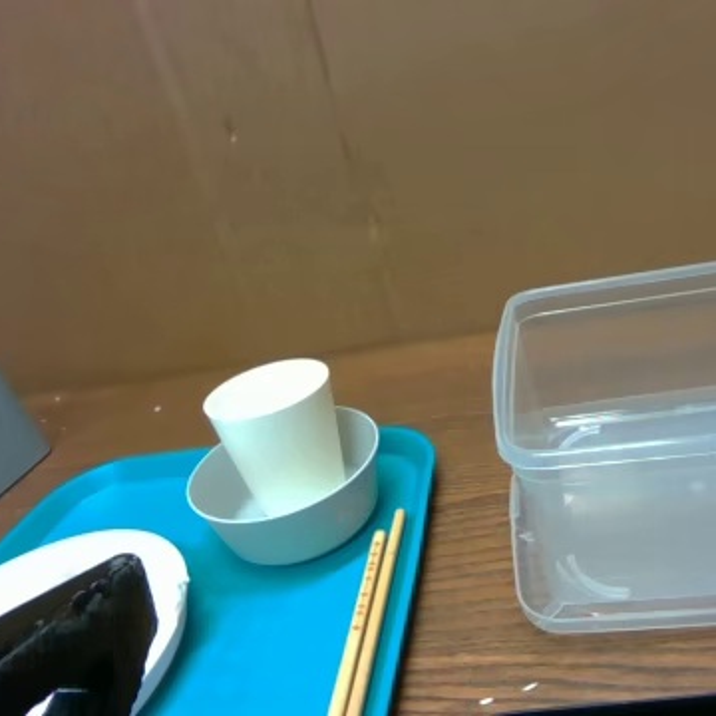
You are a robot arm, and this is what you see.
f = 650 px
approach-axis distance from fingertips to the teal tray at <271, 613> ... 7.4 inches
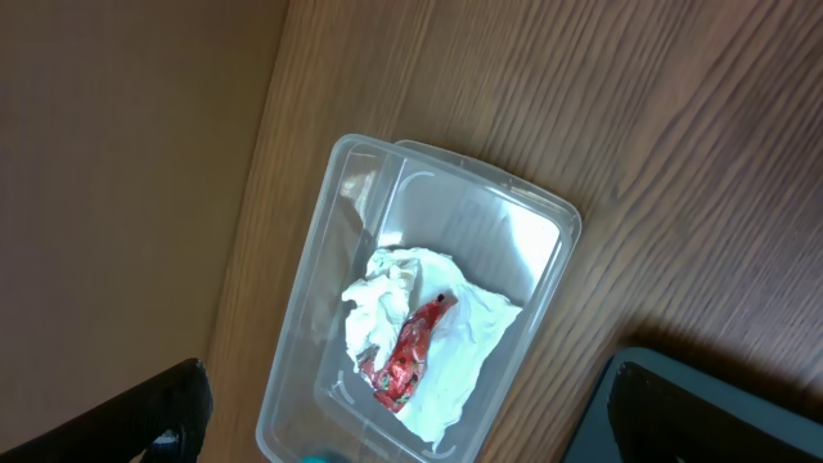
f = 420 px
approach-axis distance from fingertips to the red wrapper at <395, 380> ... 9.5 inches
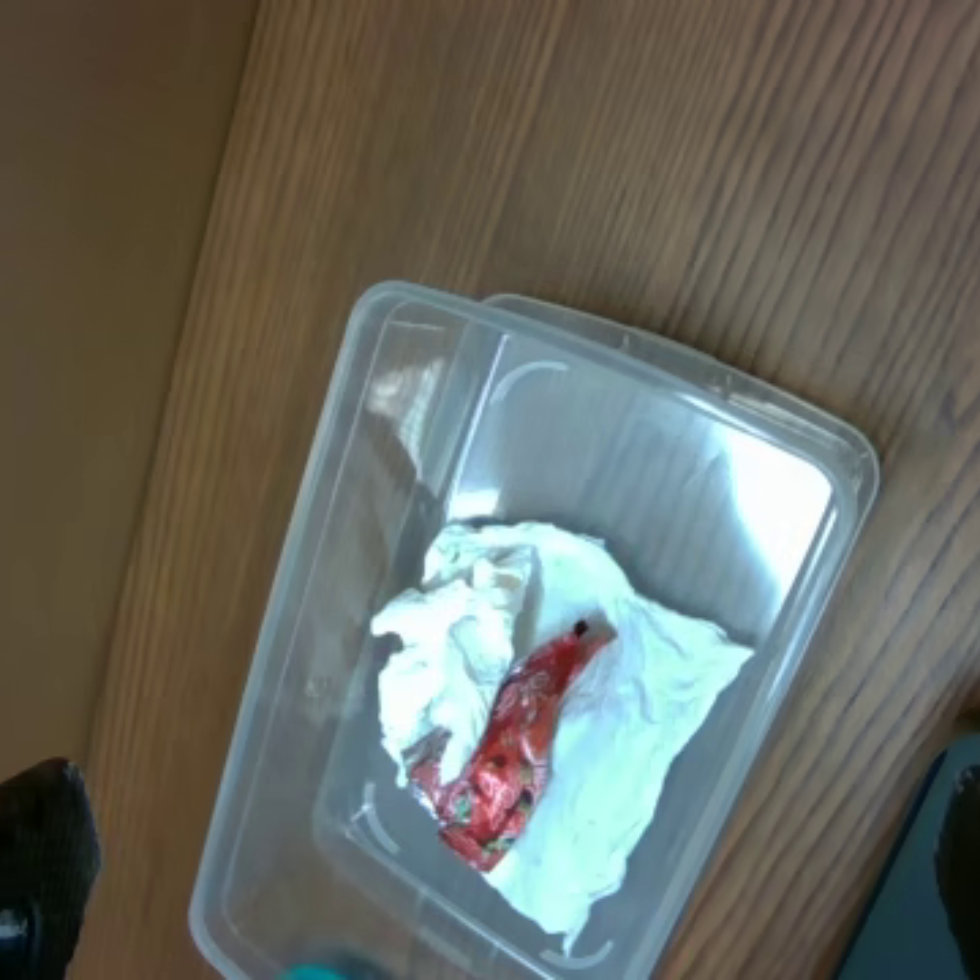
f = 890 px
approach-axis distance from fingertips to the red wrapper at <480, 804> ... 9.4 inches
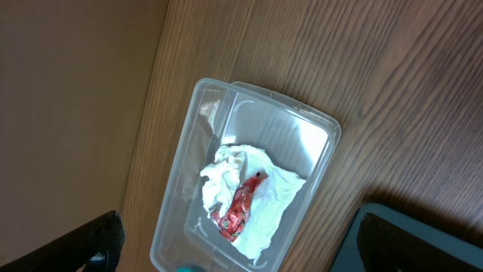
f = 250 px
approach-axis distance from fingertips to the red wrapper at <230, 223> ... 9.4 inches
